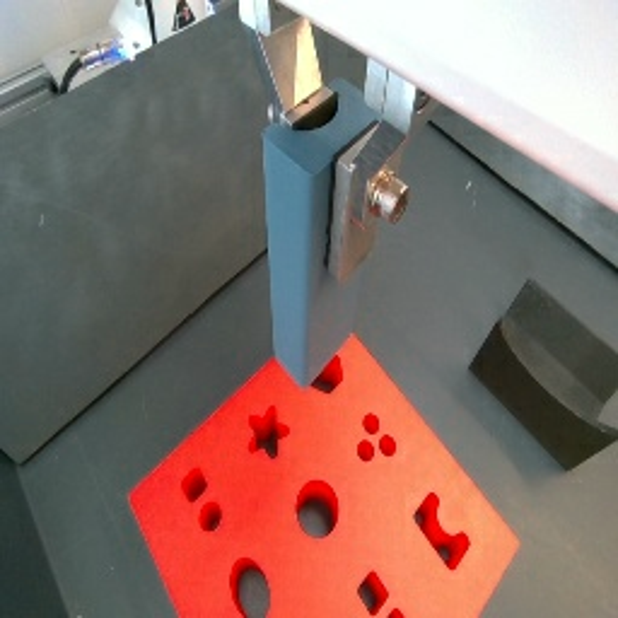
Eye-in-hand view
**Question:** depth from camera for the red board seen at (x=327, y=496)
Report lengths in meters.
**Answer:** 0.334 m

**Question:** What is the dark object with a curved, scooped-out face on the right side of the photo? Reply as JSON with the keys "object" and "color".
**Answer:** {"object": "block with a curved cutout", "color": "dark gray"}

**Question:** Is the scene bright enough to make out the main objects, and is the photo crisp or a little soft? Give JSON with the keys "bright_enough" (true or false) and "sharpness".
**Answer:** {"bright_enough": true, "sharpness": "a little soft"}

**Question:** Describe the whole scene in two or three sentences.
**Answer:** A metal gripper holds a long blue block upright above a gray surface. Below it lies a bright red board with cutouts of various shapes, including a star and several round holes. A dark block with a curved cutout sits to the right, and a dark gray panel stands on the left.

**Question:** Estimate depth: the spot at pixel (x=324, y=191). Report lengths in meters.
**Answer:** 0.124 m

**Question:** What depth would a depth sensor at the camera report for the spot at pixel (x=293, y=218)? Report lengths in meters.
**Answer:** 0.132 m

